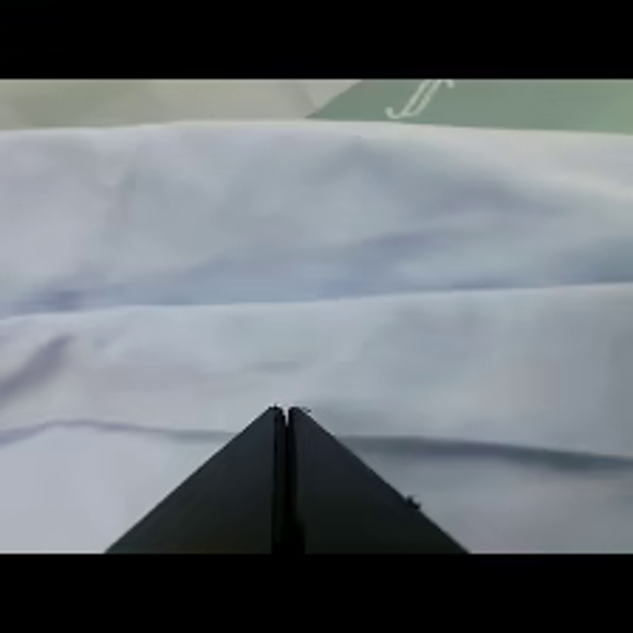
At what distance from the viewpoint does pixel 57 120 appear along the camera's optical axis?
21.7 cm

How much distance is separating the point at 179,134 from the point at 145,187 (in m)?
0.02

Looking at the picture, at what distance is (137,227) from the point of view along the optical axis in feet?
0.76

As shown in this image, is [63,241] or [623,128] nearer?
[63,241]

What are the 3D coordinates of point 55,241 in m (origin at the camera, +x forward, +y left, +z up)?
(0.222, 0.078, 0.028)

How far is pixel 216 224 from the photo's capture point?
0.24 m

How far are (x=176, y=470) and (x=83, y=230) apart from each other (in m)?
0.09

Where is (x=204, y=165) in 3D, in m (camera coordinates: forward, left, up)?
(0.237, 0.032, 0.057)

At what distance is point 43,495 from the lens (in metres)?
0.23

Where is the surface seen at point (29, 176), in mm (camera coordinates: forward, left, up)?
(214, 84, 48)

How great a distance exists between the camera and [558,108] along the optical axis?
30.1 cm

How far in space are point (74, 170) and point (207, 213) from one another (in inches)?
1.82

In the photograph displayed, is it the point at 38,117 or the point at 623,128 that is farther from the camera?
the point at 623,128

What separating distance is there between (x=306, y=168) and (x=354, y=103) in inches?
1.31

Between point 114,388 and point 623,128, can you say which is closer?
point 114,388

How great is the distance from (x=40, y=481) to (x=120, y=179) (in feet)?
0.34

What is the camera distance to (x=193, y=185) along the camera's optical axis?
0.24 m

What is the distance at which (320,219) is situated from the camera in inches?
10.00

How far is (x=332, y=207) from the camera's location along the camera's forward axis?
0.837 feet

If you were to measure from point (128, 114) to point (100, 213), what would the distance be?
34mm

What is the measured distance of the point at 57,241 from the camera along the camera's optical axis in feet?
0.73
